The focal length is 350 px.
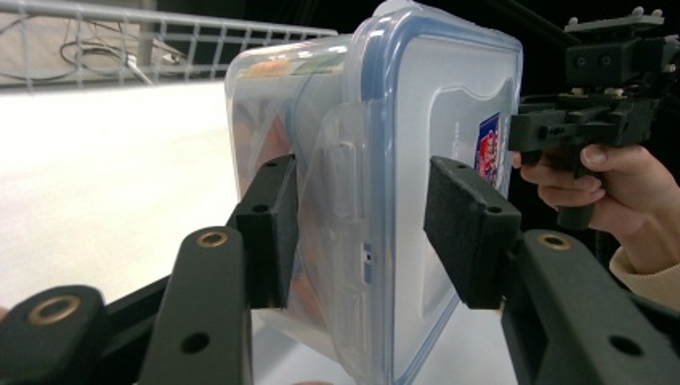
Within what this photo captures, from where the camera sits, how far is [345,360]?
147mm

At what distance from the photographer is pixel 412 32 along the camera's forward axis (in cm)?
10.3

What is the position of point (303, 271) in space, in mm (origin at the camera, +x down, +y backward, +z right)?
(34, -151, -16)

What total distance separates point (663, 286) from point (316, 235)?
0.34 meters

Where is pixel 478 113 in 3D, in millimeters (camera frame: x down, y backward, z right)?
(-45, -197, 79)

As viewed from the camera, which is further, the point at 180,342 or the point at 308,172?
the point at 308,172

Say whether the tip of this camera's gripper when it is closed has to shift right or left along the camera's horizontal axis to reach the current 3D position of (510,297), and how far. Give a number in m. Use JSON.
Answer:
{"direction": "right", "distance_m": 0.028}

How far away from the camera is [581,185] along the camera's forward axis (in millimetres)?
278

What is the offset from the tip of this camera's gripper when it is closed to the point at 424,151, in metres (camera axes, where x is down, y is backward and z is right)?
(-0.018, -0.025, 0.023)

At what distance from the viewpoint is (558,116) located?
0.739 feet

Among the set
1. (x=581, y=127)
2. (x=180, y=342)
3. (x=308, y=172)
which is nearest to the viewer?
(x=180, y=342)

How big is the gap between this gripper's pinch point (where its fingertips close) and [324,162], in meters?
0.02

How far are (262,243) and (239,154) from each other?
0.09 meters

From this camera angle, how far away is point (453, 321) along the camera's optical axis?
0.50 m

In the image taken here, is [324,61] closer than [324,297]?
Yes

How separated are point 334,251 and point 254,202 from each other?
0.164 ft

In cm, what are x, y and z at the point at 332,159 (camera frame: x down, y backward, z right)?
(-1.1, -11.6, -0.2)

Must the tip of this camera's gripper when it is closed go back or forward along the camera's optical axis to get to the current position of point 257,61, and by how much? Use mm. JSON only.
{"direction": "forward", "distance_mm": 40}

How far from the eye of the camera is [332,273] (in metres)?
0.13

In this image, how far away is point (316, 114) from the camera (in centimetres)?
11.9

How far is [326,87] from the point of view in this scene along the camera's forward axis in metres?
0.11

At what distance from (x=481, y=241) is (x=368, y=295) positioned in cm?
5.4

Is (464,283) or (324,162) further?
(324,162)

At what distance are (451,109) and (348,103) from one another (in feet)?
0.26

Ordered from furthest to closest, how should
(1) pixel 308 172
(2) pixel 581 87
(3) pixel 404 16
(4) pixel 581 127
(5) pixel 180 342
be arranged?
(2) pixel 581 87 → (4) pixel 581 127 → (1) pixel 308 172 → (3) pixel 404 16 → (5) pixel 180 342

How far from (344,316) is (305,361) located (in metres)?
0.27

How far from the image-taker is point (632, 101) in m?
0.24
